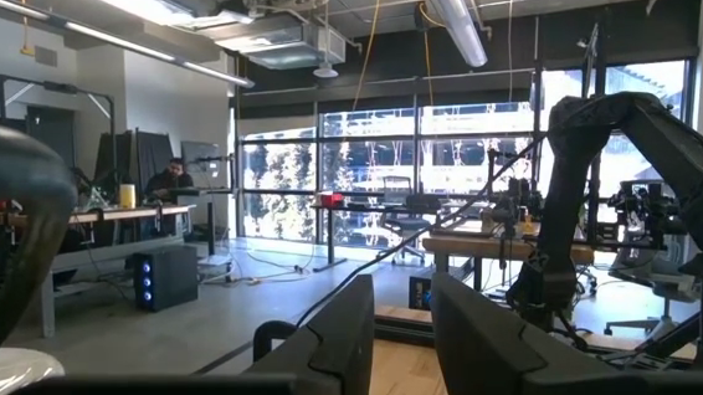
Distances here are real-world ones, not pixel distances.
dist pixel (56,309) to pixel (422,60) - 453 cm
pixel (123,281) ↔ pixel (348,221) distance - 258 cm
depth of pixel (123,281) - 418 cm
less depth (pixel (56,309) vs pixel (261,213)) - Pixel (56,309)
